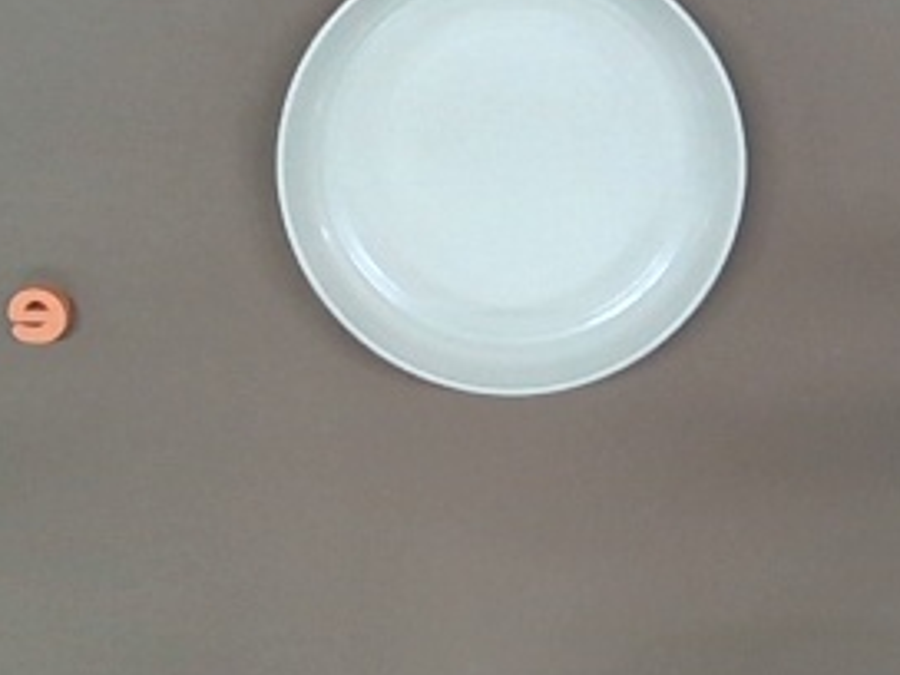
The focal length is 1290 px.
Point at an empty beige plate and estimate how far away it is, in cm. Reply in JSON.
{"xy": [514, 167], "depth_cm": 56.3}
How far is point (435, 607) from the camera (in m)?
0.624
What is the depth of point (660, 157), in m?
0.563
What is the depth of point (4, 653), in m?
0.621
